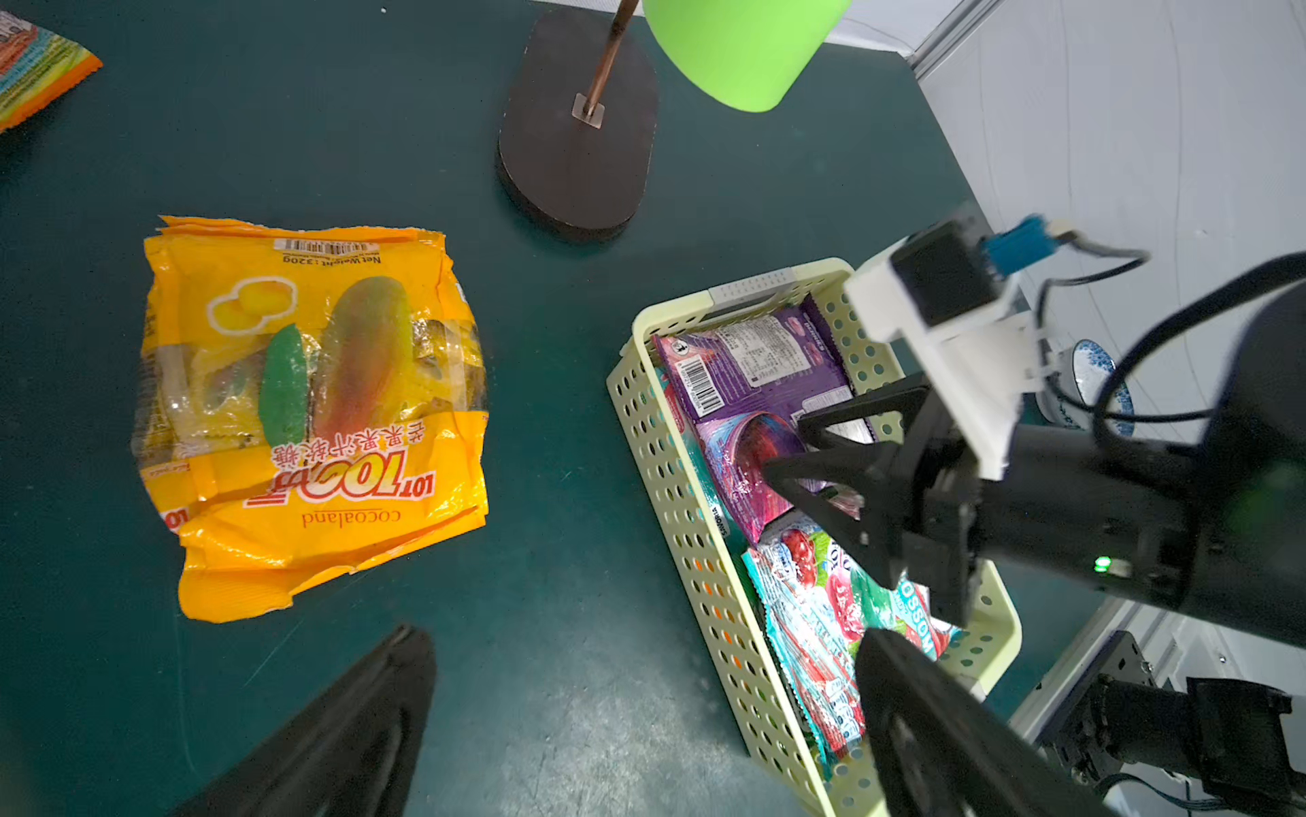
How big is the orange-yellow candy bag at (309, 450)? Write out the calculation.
Real span ≈ 16.3 cm
Opposite edges: (308, 587), (311, 231)
Span in pixels = √((311 − 308)² + (587 − 231)²) = 356 px
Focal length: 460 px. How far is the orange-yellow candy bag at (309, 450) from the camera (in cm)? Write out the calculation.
Distance = focal length × real span ÷ span in pixels = 460 × 16.3 ÷ 356 = 21.1 cm
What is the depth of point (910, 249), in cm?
15.8
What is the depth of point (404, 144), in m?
0.325
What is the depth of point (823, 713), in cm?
27.1
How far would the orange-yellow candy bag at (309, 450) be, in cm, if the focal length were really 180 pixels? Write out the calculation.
Distance = focal length × real span ÷ span in pixels = 180 × 16.3 ÷ 356 = 8.2 cm
